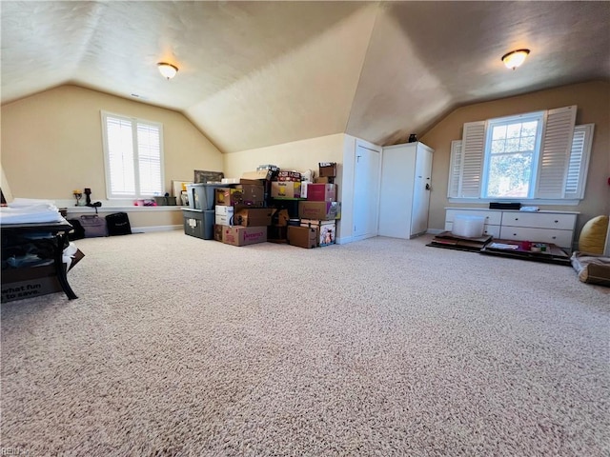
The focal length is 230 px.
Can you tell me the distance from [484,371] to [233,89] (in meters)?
4.91

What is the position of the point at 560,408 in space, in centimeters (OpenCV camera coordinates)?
(101, 71, 92)

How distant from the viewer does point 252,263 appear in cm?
285

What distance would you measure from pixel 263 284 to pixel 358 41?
9.58ft

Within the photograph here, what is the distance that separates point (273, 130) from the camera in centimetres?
474

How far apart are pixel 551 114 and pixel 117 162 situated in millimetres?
8079

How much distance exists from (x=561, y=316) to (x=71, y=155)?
6.88 metres

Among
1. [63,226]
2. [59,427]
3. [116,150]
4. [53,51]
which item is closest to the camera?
[59,427]

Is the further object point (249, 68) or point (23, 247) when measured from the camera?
point (249, 68)

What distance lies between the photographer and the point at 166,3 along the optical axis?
2.30 metres

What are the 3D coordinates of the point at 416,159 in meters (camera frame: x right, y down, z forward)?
(2.18, -1.35, 4.56)

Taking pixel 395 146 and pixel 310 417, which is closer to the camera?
pixel 310 417

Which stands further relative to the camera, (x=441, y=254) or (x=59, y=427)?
(x=441, y=254)

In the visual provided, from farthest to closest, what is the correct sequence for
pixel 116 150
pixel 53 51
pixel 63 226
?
pixel 116 150 → pixel 53 51 → pixel 63 226

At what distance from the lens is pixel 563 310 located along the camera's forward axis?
1748 mm

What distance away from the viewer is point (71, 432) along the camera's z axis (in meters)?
0.79

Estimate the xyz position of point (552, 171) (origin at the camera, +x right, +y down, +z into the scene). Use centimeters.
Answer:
(427, -98, 402)

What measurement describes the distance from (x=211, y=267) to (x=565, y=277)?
3.89 meters

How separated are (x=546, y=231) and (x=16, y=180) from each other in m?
8.67

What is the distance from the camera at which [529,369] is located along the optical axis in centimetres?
113

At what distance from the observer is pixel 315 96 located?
3645mm

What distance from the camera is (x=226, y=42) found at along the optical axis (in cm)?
293

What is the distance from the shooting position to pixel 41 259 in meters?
1.83
